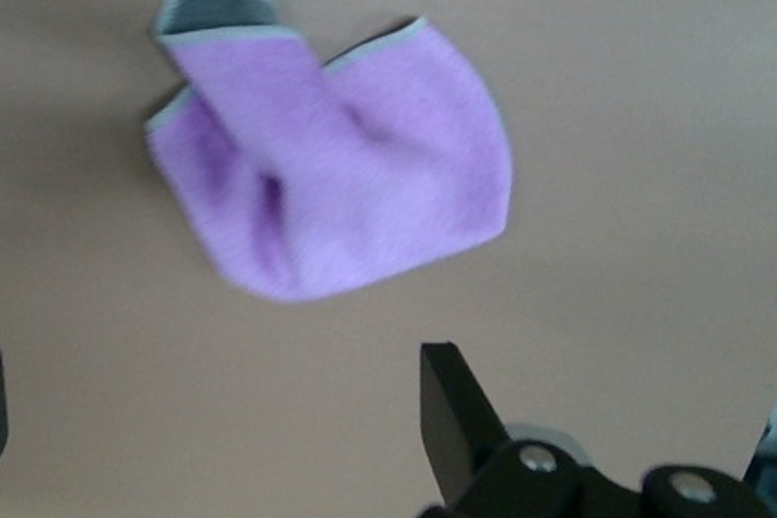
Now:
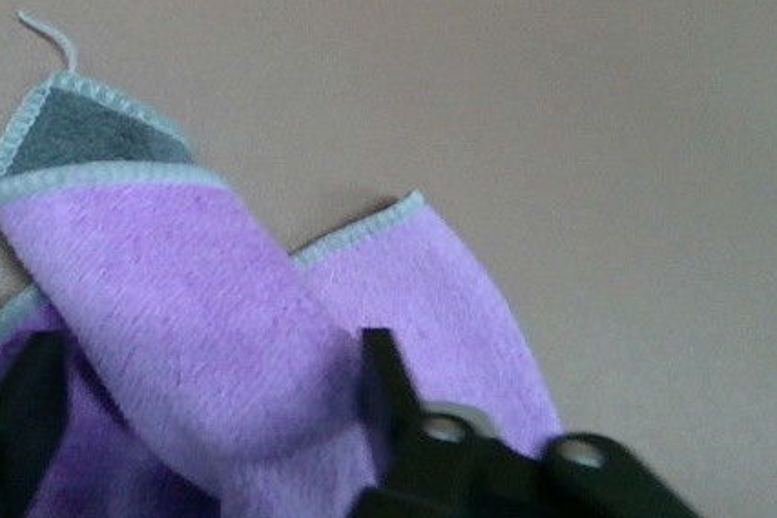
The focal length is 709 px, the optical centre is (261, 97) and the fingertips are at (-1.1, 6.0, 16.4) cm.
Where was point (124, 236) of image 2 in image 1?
[238, 68]
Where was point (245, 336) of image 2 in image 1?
[296, 121]
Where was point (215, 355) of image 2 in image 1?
[281, 129]
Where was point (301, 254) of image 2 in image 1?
[346, 55]
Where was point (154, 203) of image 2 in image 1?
[253, 50]
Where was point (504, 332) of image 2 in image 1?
[477, 101]
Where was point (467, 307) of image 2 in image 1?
[452, 86]
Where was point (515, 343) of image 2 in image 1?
[484, 106]
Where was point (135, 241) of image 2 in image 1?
[243, 71]
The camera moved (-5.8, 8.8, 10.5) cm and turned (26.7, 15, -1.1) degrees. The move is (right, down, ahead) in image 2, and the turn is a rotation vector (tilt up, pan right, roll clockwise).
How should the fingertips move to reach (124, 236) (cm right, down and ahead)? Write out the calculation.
In image 1: (238, 68)
Lens distortion: small
Without the rotation = (238, 68) rotated by (-26.7, -15, 1.1) degrees = (27, 425)
Shift in y = 425 - 236 = 189 px
Pixels from centre = 425 - 97 = 328 px
Depth = (focal length × move down - pixels from centre × move ahead) / shift = (709 × 8.8 - 328 × 10.5) / 189 = (6239.2 - 3444) / 189 = 2795.2 / 189 = 14.8 cm
Right of the camera = (x - centre x) × depth / focal length = (124 - 261) × 14.8 / 709 = -2.9 cm
Down from the camera = (y - centre y) × depth / focal length = (236 - 97) × 14.8 / 709 = 2.9 cm
From the fingertips = (right, down, depth) - fingertips = (-2.9, 2.9, 14.8) - (-1.1, 6.0, 16.4) = (-1.8, -3.1, -1.6) cm
Would the fingertips close on that exact spot? no
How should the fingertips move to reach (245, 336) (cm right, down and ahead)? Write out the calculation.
In image 1: (296, 121)
Lens distortion: small
Without the rotation = (296, 121) rotated by (-26.7, -15, 1.1) degrees = (92, 490)
Shift in y = 490 - 336 = 154 px
Pixels from centre = 490 - 97 = 393 px
Depth = (focal length × move down - pixels from centre × move ahead) / shift = (709 × 8.8 - 393 × 10.5) / 154 = (6239.2 - 4126.5) / 154 = 2112.7 / 154 = 13.7 cm
Right of the camera = (x - centre x) × depth / focal length = (245 - 261) × 13.7 / 709 = -0.3 cm
Down from the camera = (y - centre y) × depth / focal length = (336 - 97) × 13.7 / 709 = 4.6 cm
From the fingertips = (right, down, depth) - fingertips = (-0.3, 4.6, 13.7) - (-1.1, 6.0, 16.4) = (0.8, -1.4, -2.7) cm
Would the fingertips close on that exact spot? maybe
